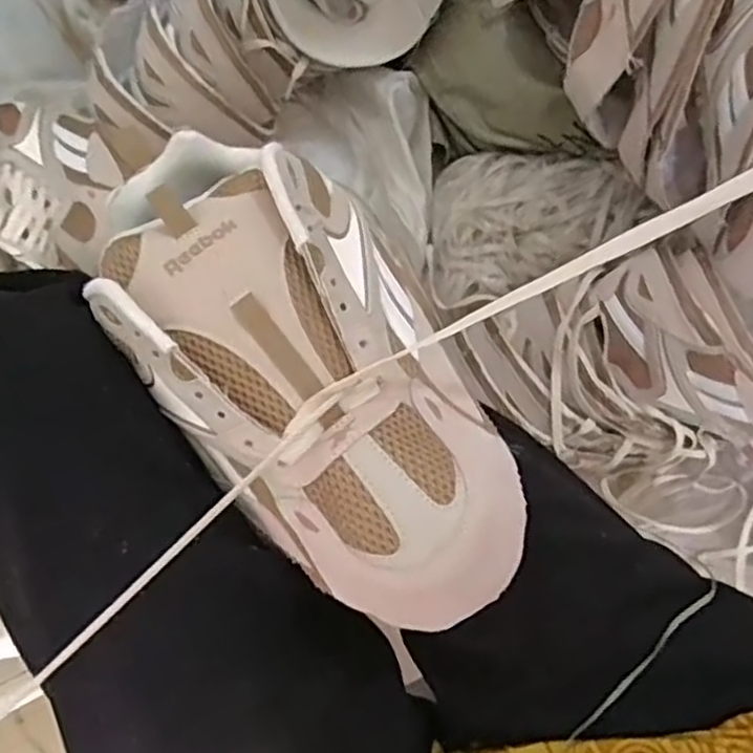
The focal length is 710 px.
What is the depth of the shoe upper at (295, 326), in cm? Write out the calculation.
Edges: (154, 163), (479, 610)
Real size ≈ 24.1 cm
Apparent size = √((479 − 154)² + (610 − 163)²) = 553 px
Depth = focal length × real size ÷ apparent size = 710 × 24.1 ÷ 553 = 30.9 cm
